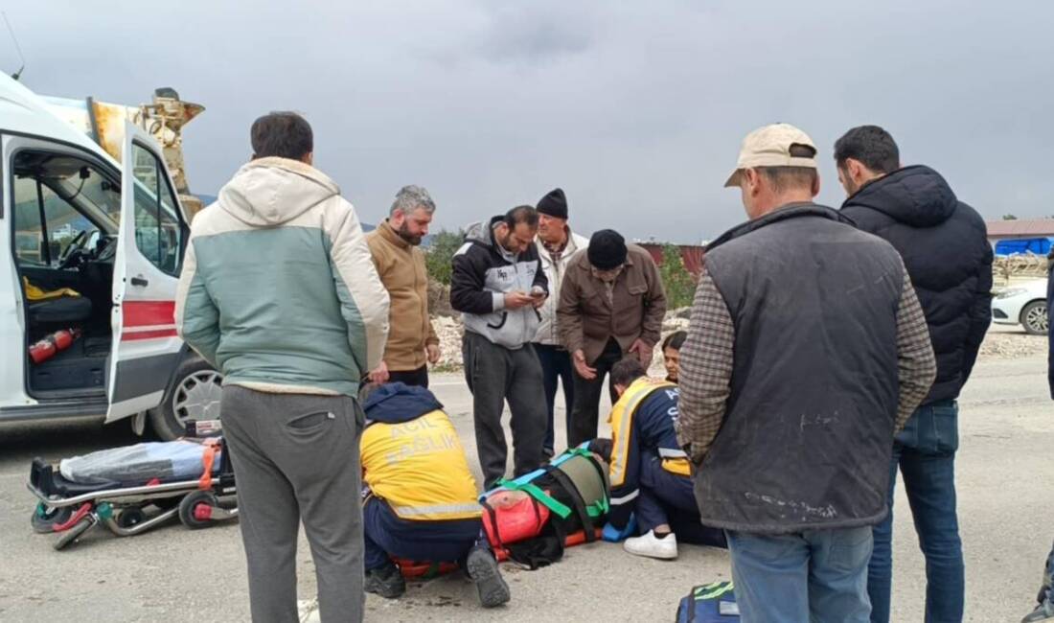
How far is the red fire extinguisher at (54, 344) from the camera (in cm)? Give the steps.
Opposite edges: (29, 358), (78, 330)
Real size ≈ 43.9 cm
Size in the image = √((78 − 29)² + (358 − 330)²) = 56 px
Focal length ≈ 880 px
Depth = focal length × real size ÷ size in the image = 880 × 43.9 ÷ 56 = 689.9 cm
